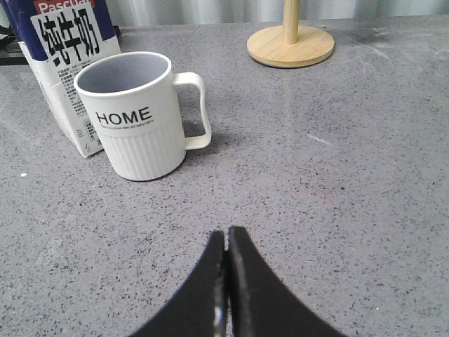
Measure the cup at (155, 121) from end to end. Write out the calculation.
True size ≈ 11.7 cm
Edge pixels: (124, 53), (177, 166)
Size in the image = √((177 - 124)² + (166 - 53)²) = 125 px
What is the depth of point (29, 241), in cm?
28.9
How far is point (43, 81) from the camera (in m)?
0.315
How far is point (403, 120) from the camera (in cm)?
36.5
